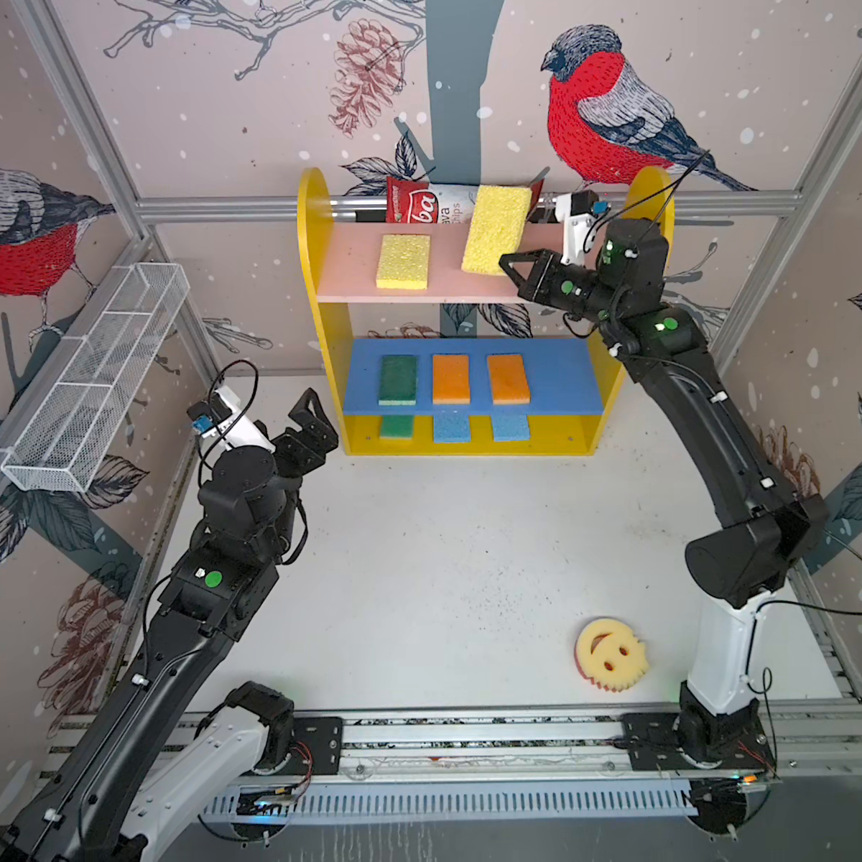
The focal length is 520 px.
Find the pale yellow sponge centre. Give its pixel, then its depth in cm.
(451, 371), 101.8 cm
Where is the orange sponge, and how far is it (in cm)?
(509, 381), 99.2 cm
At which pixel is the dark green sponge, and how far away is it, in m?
(397, 376), 1.006 m
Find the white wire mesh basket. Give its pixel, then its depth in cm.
(119, 347), 84.4 cm
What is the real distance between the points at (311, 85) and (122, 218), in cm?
41.5
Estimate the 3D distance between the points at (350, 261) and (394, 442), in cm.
39.8
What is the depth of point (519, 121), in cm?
87.4
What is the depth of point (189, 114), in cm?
85.3
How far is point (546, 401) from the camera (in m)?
0.98
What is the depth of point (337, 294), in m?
0.77
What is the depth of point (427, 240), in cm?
83.5
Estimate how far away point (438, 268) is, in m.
0.81
